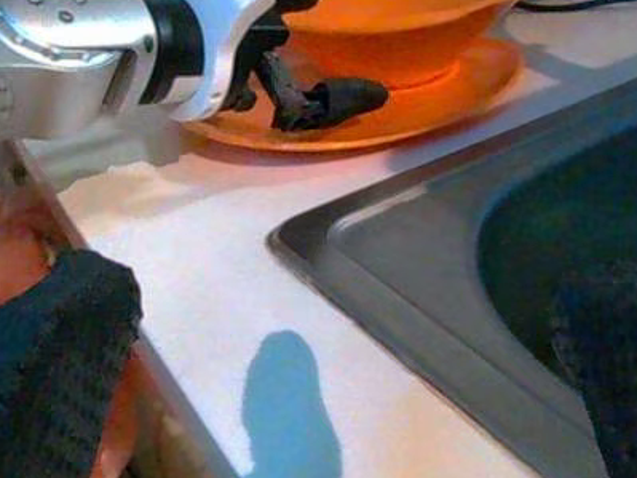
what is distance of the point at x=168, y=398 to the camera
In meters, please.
Depth: 0.231 m.

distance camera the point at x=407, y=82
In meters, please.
Looks like 0.398 m.

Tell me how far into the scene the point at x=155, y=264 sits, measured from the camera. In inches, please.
That's 11.3 in.

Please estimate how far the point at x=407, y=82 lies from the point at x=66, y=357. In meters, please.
Estimated: 0.351 m.

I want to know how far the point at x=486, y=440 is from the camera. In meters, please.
Its depth is about 0.189 m.

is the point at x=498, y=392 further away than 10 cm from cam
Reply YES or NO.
YES

